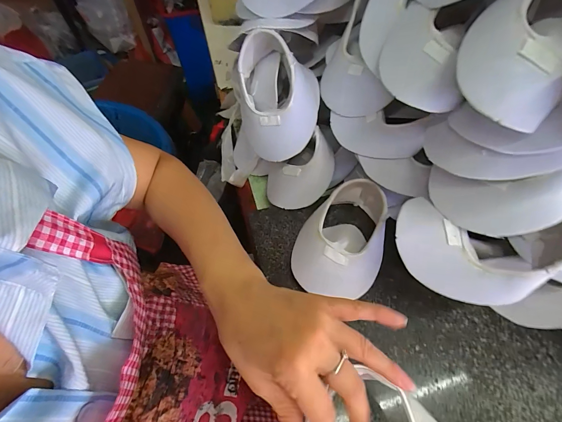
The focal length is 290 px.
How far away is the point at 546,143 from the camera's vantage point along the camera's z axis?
0.772ft

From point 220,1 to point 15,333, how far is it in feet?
2.308

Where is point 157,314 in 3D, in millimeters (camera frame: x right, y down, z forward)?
(-143, 121, 337)

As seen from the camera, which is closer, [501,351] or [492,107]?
[492,107]

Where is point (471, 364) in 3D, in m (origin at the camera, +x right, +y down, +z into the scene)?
(0.201, 0.161, 0.304)

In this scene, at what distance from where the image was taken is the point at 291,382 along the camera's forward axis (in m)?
0.178

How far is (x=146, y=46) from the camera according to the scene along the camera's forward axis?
5.362ft

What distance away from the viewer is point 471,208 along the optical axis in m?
0.269

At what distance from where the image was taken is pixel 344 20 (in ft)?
1.386

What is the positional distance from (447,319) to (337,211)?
7.12 inches

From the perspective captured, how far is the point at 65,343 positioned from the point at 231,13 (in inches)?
27.45

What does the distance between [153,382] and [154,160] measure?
233 millimetres

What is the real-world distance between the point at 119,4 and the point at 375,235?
1850 mm

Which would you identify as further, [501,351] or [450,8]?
[501,351]

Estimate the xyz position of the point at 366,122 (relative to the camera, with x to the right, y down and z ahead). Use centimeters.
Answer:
(10.6, -11.0, 36.0)

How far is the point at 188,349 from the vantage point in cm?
33.8

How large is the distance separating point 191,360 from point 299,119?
318 millimetres

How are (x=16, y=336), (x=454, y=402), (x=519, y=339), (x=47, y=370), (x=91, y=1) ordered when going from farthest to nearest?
(x=91, y=1), (x=519, y=339), (x=454, y=402), (x=47, y=370), (x=16, y=336)

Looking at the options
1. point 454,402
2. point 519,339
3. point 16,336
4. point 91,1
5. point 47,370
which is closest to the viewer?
point 16,336

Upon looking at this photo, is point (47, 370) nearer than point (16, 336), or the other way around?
point (16, 336)

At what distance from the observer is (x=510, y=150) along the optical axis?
0.803ft

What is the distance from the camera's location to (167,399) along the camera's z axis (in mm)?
304

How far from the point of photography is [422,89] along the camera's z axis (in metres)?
0.268
